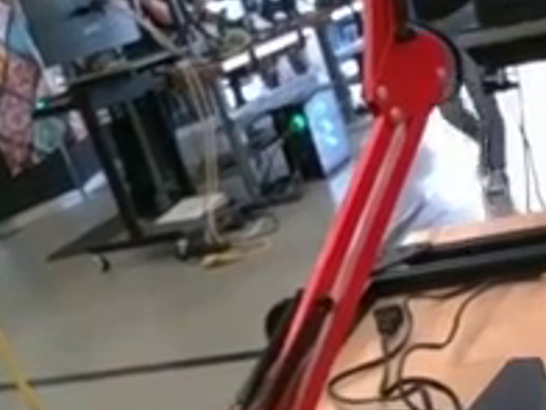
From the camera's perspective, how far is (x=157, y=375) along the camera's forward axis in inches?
126.37

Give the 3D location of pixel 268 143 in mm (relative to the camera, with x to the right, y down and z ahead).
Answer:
(-1, -334, 5058)

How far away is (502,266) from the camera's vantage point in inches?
31.09

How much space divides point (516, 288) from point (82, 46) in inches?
168.55

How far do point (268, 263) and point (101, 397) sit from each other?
1033mm

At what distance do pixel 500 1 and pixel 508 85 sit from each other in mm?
132

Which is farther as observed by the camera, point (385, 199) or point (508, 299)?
point (508, 299)

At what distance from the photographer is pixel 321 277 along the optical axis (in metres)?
0.477

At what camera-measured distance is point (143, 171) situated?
195.68 inches

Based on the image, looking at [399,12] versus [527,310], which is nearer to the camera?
[399,12]

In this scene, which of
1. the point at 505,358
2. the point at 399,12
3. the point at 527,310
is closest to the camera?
the point at 399,12

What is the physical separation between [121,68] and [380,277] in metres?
3.988

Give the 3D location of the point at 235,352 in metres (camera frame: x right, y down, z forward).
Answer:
(-0.114, 0.500, 3.138)

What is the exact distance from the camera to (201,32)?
16.604 ft

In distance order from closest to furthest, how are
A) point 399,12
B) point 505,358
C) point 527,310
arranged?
point 399,12 → point 505,358 → point 527,310

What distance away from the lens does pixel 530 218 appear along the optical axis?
0.877m

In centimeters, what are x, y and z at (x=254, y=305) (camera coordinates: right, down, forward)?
(-5.4, 38.1, 351.2)

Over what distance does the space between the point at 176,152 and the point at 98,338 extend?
1.497m

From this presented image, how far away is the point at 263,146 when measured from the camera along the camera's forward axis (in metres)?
5.047

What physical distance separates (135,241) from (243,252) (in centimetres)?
77.9

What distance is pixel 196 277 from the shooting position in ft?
13.580

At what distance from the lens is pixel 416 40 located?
48.0 centimetres

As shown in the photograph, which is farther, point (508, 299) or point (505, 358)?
point (508, 299)
